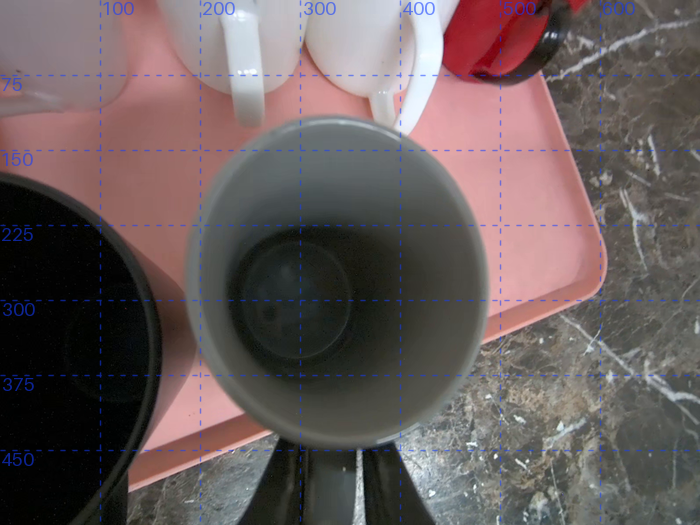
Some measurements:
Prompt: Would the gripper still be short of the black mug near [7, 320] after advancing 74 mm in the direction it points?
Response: nope

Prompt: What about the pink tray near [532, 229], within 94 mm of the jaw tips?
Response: nope

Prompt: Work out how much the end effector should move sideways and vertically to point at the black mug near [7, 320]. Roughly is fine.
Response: left by 131 mm and up by 15 mm

